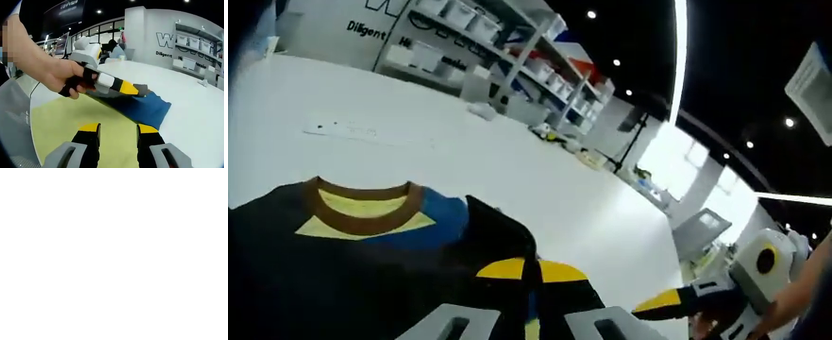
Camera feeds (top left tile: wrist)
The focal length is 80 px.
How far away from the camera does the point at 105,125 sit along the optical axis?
187mm

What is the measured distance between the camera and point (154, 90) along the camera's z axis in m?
0.348

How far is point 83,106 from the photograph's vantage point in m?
0.251

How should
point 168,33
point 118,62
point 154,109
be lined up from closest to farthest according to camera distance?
point 154,109 < point 118,62 < point 168,33

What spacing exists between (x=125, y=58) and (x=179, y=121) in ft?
7.173

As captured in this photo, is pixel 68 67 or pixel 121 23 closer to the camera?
pixel 68 67

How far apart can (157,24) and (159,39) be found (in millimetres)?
554

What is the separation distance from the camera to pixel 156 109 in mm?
224

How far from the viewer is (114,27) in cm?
335.8

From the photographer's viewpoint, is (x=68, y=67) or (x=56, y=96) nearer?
(x=68, y=67)

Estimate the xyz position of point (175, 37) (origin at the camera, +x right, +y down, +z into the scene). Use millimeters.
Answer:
(1406, -1073, 1263)

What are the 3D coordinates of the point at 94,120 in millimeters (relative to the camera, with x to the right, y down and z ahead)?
(-46, 94, 202)

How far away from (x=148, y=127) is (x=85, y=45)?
0.203 metres

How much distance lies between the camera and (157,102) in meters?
0.263

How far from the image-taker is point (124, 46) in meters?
2.514

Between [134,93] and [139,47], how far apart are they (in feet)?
8.409

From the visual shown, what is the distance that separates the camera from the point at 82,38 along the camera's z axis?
0.175 metres

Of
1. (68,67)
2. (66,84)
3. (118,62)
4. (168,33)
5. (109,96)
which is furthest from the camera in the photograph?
(168,33)

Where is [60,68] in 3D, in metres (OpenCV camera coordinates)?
(-0.104, -0.032, 0.143)

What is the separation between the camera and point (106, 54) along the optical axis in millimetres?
2268

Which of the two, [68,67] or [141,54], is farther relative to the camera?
[141,54]

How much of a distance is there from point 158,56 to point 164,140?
2.648 meters

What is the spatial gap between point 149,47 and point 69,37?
6.061 meters
